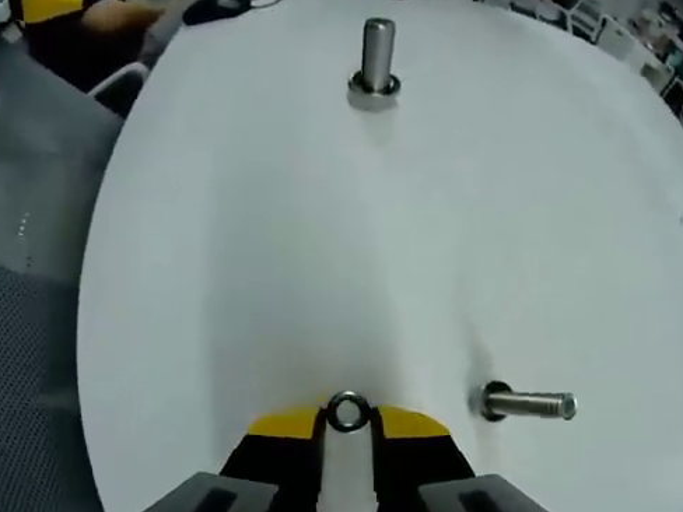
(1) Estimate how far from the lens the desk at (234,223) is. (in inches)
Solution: 6.0 in
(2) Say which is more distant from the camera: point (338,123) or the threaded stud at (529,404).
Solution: point (338,123)
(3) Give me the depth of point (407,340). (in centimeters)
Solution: 12.8 cm
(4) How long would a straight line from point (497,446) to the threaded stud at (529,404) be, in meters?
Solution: 0.050 m
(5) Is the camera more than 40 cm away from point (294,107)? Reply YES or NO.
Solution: NO
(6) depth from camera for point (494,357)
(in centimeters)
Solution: 12.4 cm
